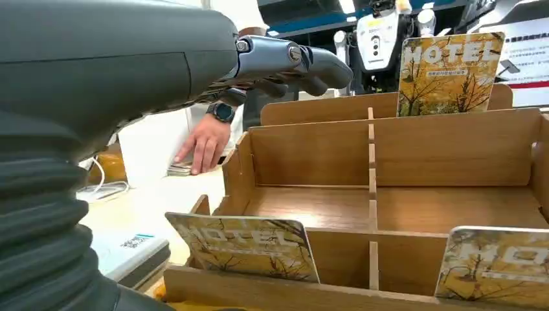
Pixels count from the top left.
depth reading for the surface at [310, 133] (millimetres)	209
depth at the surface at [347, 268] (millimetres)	128
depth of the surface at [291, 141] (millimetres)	215
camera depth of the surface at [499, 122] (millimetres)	176
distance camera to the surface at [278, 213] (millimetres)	201
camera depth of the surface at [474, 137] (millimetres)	182
